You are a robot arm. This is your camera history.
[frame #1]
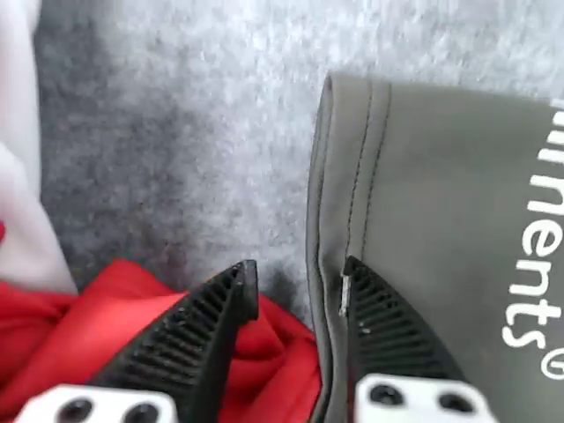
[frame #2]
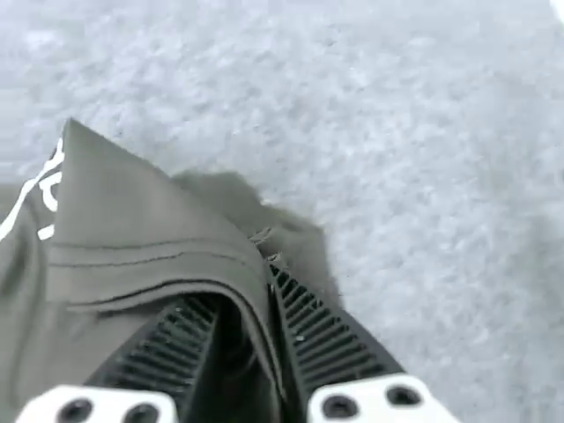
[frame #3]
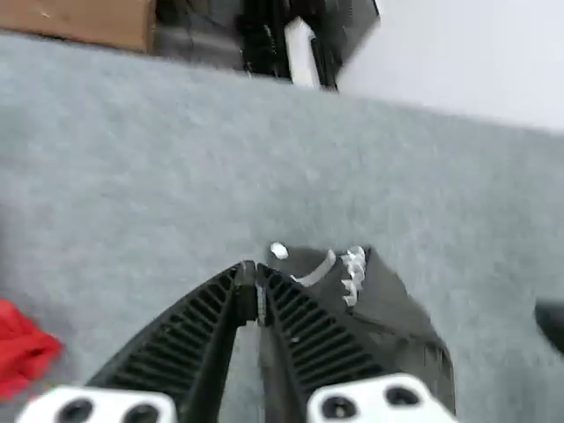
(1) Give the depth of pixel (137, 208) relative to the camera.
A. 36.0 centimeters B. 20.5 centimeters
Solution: A
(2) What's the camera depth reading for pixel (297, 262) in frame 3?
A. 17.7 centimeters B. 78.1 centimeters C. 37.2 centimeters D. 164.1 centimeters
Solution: C
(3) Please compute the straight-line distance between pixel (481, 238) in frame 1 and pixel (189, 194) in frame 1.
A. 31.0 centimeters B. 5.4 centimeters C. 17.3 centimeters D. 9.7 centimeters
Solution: D
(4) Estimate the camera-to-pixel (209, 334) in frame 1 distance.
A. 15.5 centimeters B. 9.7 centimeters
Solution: B
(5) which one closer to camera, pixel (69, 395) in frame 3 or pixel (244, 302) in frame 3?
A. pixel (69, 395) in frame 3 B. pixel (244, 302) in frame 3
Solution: A
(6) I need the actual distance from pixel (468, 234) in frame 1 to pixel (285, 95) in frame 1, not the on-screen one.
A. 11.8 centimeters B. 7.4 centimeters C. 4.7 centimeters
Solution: B
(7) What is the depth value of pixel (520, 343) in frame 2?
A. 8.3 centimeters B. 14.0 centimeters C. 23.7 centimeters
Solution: C
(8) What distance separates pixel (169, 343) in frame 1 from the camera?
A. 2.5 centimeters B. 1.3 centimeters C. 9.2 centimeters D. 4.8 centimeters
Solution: C
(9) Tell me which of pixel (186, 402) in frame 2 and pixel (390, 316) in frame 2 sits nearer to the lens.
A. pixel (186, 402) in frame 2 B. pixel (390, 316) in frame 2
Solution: A
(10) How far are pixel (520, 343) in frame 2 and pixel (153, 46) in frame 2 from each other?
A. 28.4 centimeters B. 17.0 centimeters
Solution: A
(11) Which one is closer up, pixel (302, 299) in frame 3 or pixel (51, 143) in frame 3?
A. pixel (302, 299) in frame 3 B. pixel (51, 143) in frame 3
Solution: A
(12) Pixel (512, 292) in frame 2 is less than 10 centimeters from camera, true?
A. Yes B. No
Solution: B
